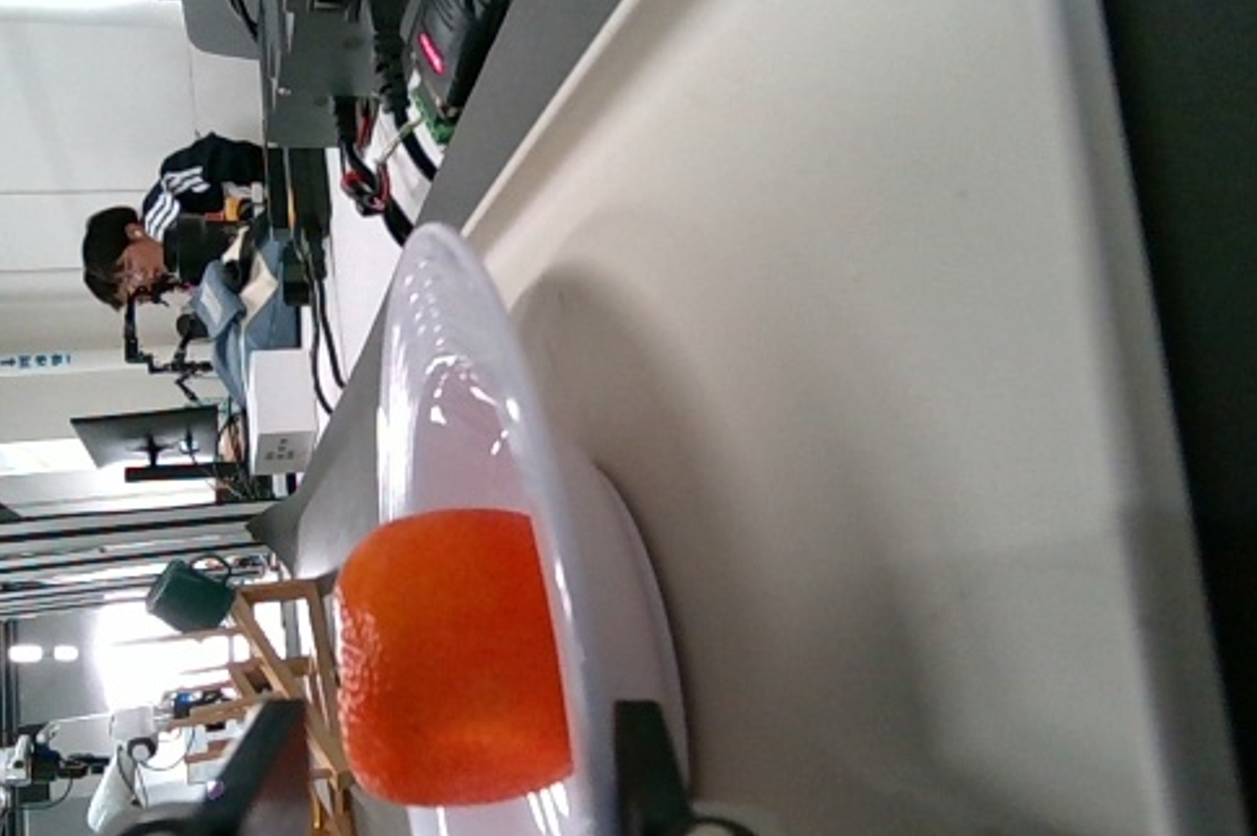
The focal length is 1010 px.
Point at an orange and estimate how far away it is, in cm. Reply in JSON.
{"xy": [453, 704], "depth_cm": 20.2}
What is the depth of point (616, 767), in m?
0.140
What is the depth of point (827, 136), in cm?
14.0
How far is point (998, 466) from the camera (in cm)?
11.4
